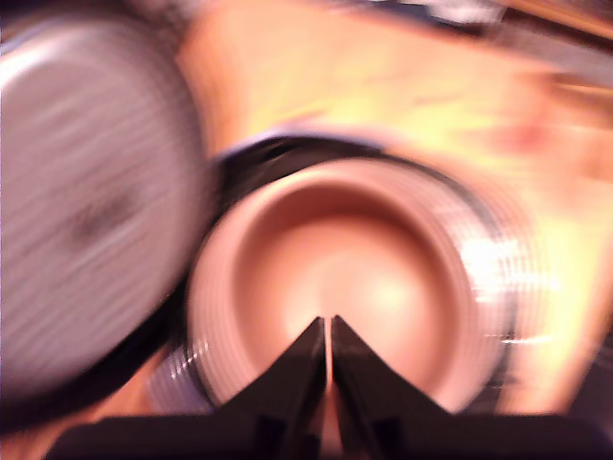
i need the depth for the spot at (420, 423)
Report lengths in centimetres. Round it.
6

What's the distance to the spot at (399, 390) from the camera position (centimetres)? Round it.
9

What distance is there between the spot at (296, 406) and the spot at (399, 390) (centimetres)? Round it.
2

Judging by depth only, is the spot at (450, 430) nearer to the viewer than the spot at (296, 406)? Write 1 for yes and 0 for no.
1

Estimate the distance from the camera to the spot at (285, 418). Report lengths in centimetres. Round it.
8

